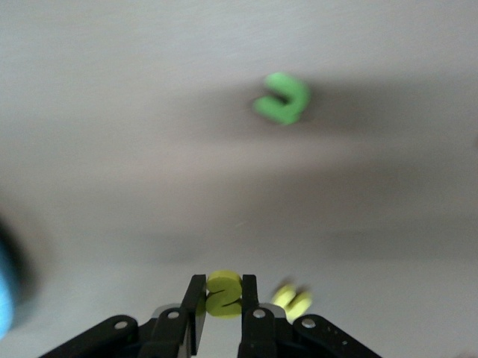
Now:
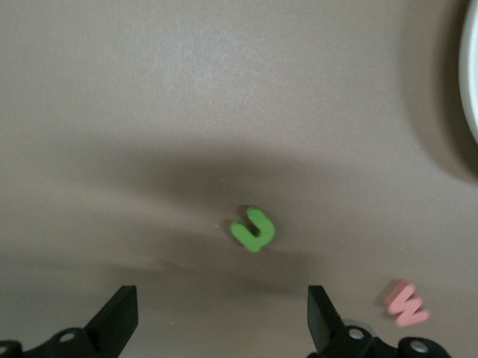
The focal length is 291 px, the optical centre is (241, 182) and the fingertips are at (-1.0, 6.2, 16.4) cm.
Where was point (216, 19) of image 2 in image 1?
out of view
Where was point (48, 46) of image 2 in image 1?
out of view
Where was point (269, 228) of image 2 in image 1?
[300, 89]
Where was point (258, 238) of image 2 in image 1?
[291, 105]
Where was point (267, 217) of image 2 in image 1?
[295, 77]
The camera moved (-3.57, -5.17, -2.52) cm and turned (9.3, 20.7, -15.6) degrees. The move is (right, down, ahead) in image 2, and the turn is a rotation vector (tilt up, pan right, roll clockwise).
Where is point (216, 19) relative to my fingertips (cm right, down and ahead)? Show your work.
Same point in image 1: out of view, so can't triangulate
Depth: about 16.4 cm
Right of the camera = (x - centre x) * depth / focal length = (216 - 241) * 16.4 / 291 = -1.4 cm
Down from the camera = (y - centre y) * depth / focal length = (19 - 182) * 16.4 / 291 = -9.2 cm
From the fingertips = (right, down, depth) - fingertips = (-1.4, -9.2, 16.4) - (-1.0, 6.2, 16.4) = (-0.4, -15.4, 0.0) cm
If I closed now, would that point be between the fingertips? no
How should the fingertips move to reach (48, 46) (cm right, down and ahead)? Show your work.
Same point in image 1: out of view, so can't triangulate
Depth: about 15.8 cm
Right of the camera: about -10.6 cm
Down from the camera: about -7.5 cm
From the fingertips = (right, down, depth) - fingertips = (-10.6, -7.5, 15.8) - (-1.0, 6.2, 16.4) = (-9.6, -13.7, -0.6) cm
If I closed now, would that point be between the fingertips? no
